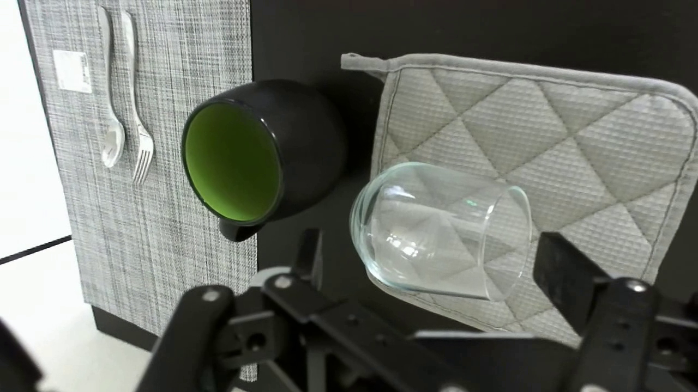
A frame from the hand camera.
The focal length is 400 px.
What's the range from the camera to the grey quilted pot holder seen at x=545, y=130?
Answer: The camera is 270 millimeters from the grey quilted pot holder seen at x=545, y=130.
point x=241, y=18 or point x=463, y=71 nearer to camera
Answer: That's point x=463, y=71.
Determine whether point x=511, y=46 is positioned at a distance of less than 400 millimeters from the camera.
Answer: Yes
